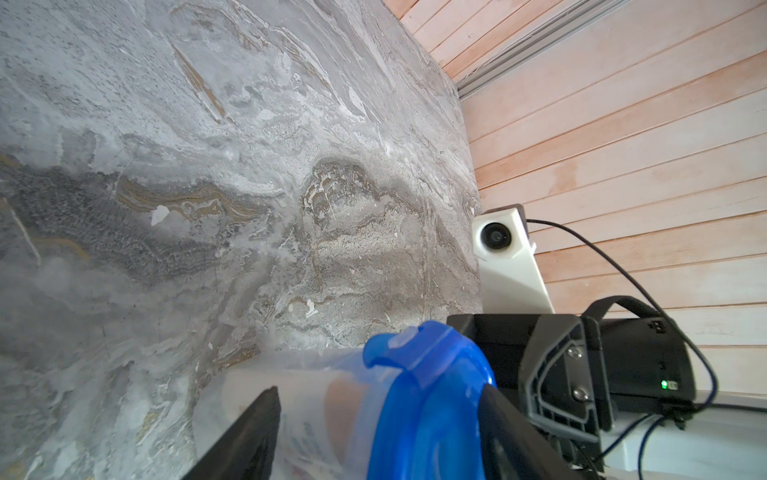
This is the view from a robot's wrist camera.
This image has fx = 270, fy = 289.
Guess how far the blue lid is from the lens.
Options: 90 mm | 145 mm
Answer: 90 mm
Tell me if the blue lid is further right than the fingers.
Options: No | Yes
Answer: Yes
